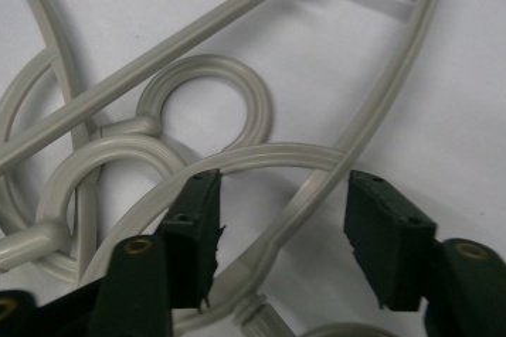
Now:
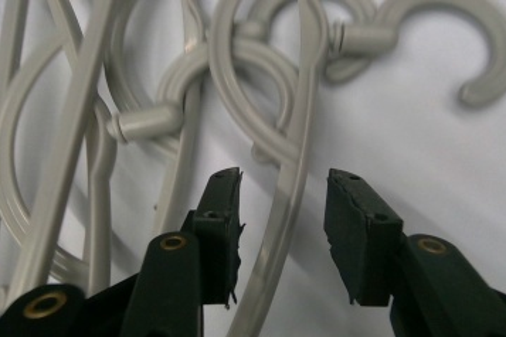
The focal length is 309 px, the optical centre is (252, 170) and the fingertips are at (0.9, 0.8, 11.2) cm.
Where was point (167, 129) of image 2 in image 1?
[50, 248]
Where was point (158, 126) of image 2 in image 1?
[38, 247]
